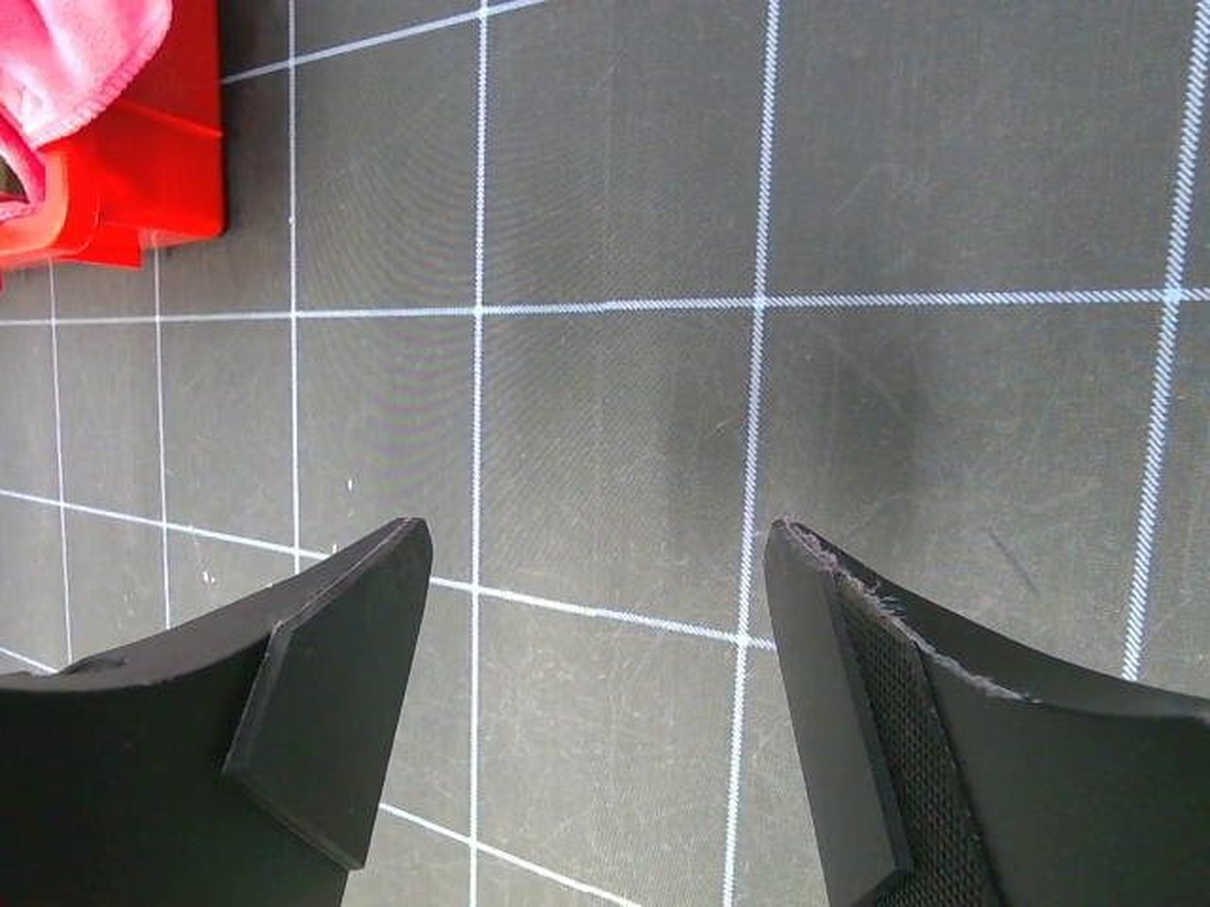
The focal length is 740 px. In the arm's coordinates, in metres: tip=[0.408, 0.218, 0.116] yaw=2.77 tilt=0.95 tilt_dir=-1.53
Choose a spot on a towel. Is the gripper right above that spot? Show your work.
Towel: pixel (72, 55)
Where the gripper would land: (752, 501)
Gap right in the picture: about -0.212 m
Gap up in the picture: about 0.149 m
Picture right, in the arm's axes = (cos(yaw), sin(yaw)) = (cos(2.77), sin(2.77)) = (-0.932, 0.363)
Picture up, in the arm's axes = (-sin(yaw), cos(yaw)) = (-0.363, -0.932)
Move = gap right * picture right + gap up * picture up = -0.212 * (-0.932, 0.363) + 0.149 * (-0.363, -0.932) = (0.143, -0.216) m
New position = tip + move = (0.408, 0.218) + (0.143, -0.216) = (0.551, 0.002) m
Distance to move = sqrt(0.143^2 + (-0.216)^2) = 0.259 m
Lined up (within 0.02 m)? 0.259 >= 0.02, so no
